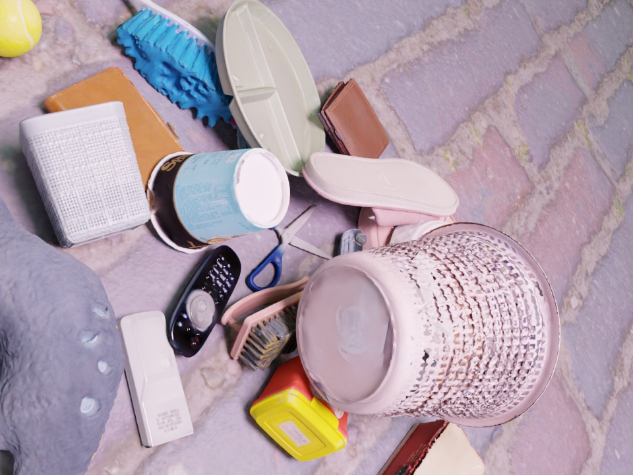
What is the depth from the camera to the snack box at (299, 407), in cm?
64.3
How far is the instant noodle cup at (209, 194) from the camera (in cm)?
62.3
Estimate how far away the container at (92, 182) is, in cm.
55.8
